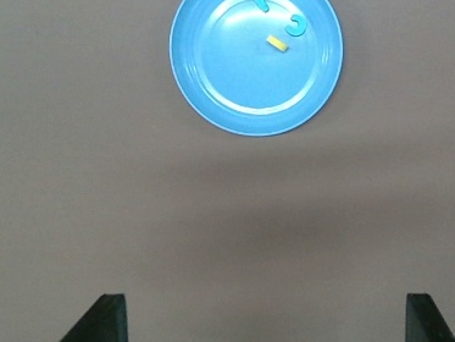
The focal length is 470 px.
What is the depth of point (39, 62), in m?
0.565
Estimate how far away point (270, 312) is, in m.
0.621
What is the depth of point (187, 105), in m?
0.574
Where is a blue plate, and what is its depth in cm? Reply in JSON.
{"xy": [254, 39], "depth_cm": 55.3}
